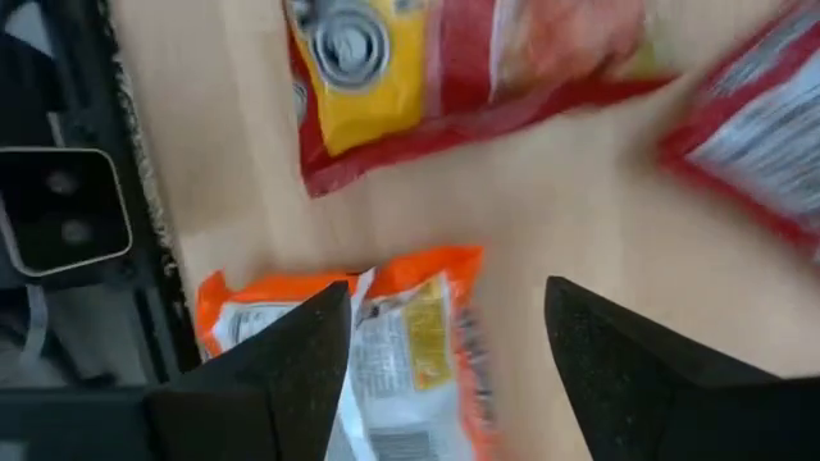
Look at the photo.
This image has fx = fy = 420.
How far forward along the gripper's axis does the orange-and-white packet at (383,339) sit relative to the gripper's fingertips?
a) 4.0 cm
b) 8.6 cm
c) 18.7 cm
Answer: a
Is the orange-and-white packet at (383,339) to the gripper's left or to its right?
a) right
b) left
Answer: b
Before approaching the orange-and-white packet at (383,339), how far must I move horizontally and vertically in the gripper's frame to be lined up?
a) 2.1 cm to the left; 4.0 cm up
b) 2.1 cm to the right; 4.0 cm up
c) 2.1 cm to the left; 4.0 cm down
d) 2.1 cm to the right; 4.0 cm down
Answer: c
